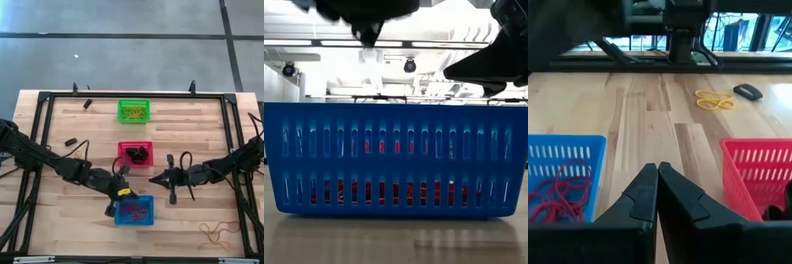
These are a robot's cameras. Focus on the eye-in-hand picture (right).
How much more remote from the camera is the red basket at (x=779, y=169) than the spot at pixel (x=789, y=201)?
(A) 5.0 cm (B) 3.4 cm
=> A
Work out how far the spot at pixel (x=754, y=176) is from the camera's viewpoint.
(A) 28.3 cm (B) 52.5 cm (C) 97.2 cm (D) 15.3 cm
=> A
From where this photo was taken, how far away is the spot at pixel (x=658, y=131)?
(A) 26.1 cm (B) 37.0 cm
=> B
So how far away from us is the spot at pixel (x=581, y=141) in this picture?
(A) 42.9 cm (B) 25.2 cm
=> B
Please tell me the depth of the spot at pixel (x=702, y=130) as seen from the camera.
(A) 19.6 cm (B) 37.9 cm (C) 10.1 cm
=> B
